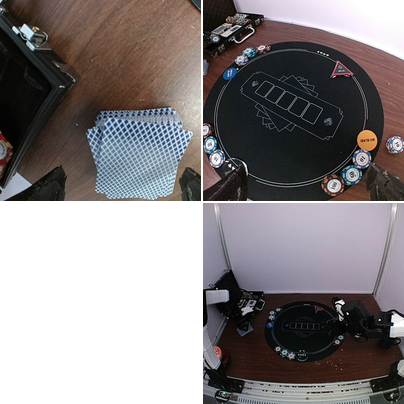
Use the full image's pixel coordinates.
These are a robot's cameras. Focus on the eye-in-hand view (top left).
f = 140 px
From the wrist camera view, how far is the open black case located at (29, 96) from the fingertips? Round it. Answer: Approximately 4 inches
